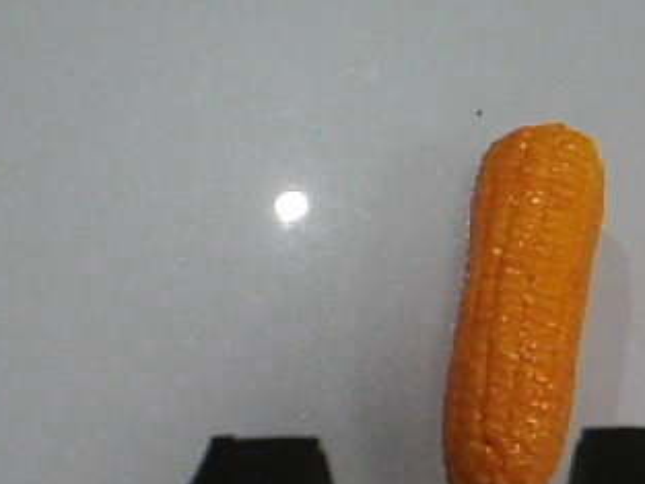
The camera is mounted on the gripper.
What is the Euclidean distance between the point at (485, 101) and the point at (481, 316)? In inches, please.
4.6
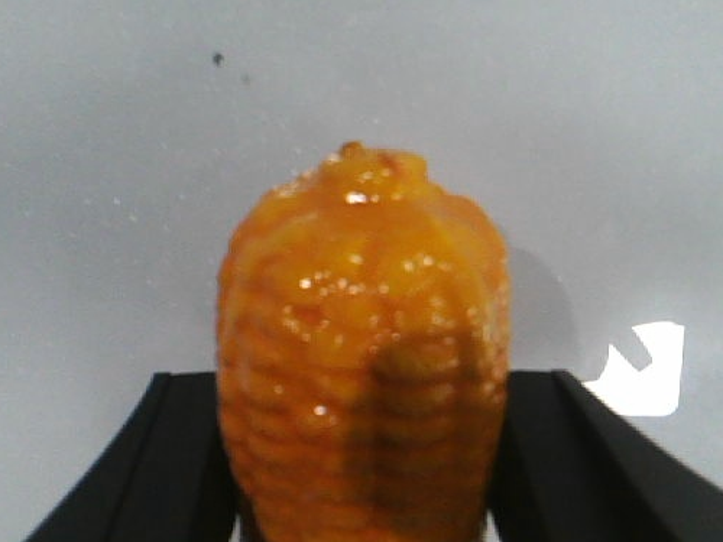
What is the Euclidean distance between the point at (91, 425) and the point at (360, 295)? In inches, please.
3.6
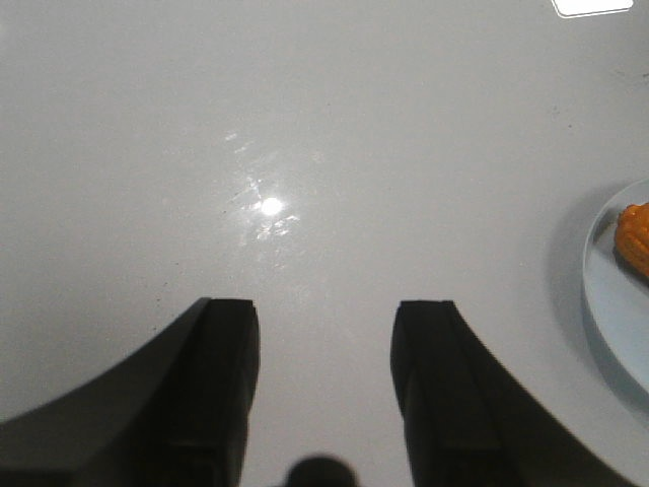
What is the Euclidean distance between the point at (102, 342) and the point at (284, 70)? In inches, please.
10.7
